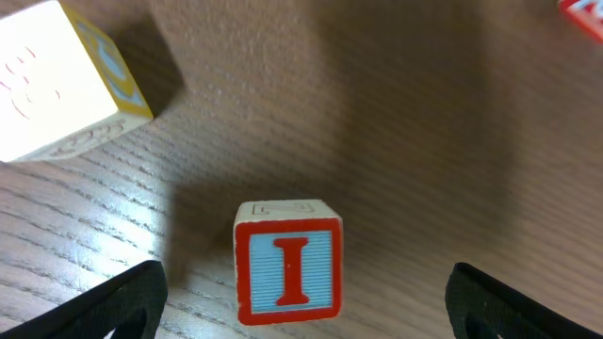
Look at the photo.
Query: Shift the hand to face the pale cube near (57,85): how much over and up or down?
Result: Roughly 2.3 inches to the left and 2.3 inches up.
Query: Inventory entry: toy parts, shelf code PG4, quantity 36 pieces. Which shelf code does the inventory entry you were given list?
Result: Shelf code PG4
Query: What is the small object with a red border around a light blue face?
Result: It is a wooden letter block showing the letter I.
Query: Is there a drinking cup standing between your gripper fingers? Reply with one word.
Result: No
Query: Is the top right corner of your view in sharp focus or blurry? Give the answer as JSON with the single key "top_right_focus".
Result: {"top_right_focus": "blurry"}
